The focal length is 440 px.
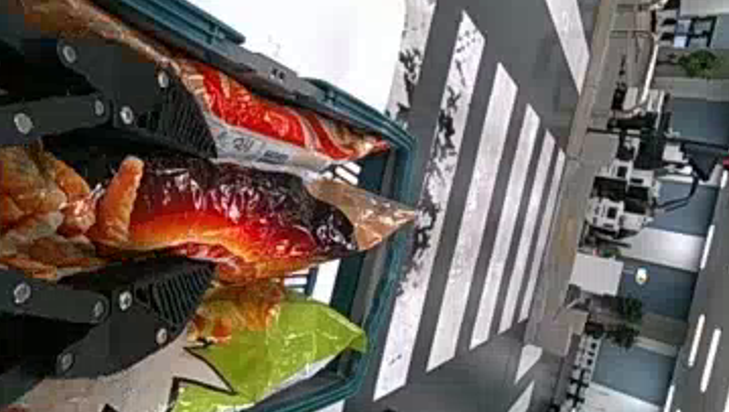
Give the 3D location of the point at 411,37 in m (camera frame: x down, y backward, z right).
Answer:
(-0.791, -2.064, 0.218)

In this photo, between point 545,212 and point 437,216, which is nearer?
point 437,216

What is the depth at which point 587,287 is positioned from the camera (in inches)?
314.64

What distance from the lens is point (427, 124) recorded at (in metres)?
2.379

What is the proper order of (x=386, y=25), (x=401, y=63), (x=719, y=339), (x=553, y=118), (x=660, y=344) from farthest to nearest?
(x=660, y=344), (x=719, y=339), (x=553, y=118), (x=401, y=63), (x=386, y=25)

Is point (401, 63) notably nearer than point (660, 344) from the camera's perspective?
Yes

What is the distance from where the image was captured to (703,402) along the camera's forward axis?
805.9 cm

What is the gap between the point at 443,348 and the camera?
332.3 cm

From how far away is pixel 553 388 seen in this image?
10.906m

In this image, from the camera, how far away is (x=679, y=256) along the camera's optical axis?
42.990 ft

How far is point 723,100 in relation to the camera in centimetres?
1249.9

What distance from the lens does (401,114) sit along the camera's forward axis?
2.146m

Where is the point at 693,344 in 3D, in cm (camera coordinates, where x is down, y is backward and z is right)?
(332.4, -1060.3, 790.0)

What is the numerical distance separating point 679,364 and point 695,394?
3.408 meters

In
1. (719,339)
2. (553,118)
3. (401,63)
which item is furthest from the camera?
(719,339)

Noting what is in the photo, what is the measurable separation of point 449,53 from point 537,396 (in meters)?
8.095

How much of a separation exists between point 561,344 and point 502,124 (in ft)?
12.950

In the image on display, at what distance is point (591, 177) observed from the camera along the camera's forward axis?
285.91 inches

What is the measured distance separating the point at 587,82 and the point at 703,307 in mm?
8513

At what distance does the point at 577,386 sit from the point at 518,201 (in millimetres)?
11971

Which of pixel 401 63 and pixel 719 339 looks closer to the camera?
pixel 401 63

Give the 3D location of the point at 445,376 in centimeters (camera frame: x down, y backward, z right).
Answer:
(137.4, -354.1, 65.1)

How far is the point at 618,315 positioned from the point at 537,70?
12.294 m
